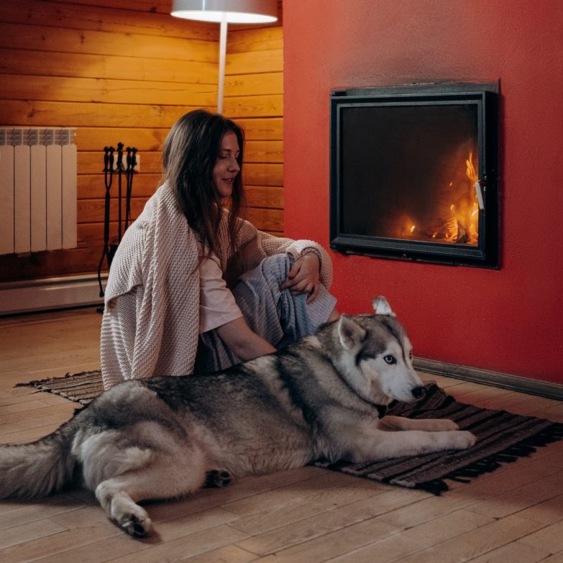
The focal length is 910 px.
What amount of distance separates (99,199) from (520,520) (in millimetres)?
3508

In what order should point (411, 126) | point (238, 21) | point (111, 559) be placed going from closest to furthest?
point (111, 559), point (411, 126), point (238, 21)

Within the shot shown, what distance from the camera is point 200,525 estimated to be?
2.06 meters

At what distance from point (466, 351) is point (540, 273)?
17.7 inches

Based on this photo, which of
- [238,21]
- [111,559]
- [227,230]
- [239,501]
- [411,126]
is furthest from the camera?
[238,21]

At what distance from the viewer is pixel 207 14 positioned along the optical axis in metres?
4.71

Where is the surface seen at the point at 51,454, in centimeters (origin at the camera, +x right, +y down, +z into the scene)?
(-54, 41, 215)

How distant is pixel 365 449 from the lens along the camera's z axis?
95.7 inches

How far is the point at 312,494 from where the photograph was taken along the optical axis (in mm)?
2270

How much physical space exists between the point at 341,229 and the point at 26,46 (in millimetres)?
2014

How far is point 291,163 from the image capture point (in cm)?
405

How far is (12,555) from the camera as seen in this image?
1.92 m

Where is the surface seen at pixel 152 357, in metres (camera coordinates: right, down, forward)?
(-0.39, 0.23, 2.75)

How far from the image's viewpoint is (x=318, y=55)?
12.7 feet

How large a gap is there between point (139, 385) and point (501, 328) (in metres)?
1.58

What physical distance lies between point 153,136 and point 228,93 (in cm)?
55

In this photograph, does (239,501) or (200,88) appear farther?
(200,88)

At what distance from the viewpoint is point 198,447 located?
7.36ft

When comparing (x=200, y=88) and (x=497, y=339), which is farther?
(x=200, y=88)

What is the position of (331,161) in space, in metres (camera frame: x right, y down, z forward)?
(0.21, -0.50, 3.84)

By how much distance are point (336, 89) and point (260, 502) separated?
2.11 meters

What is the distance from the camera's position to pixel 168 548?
1933mm

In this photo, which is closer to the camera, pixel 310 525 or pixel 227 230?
pixel 310 525
